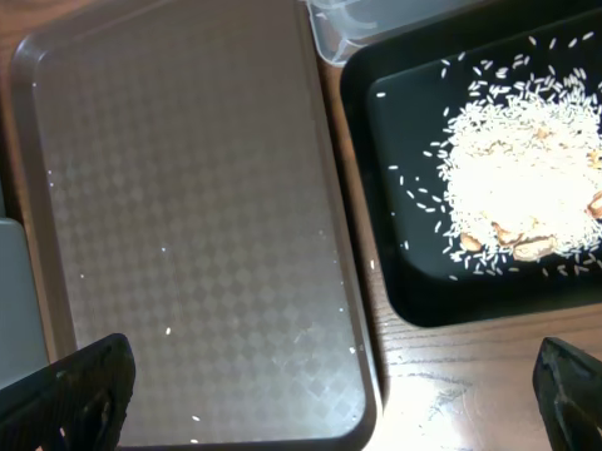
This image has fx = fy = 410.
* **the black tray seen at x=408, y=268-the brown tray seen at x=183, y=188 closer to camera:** The black tray.
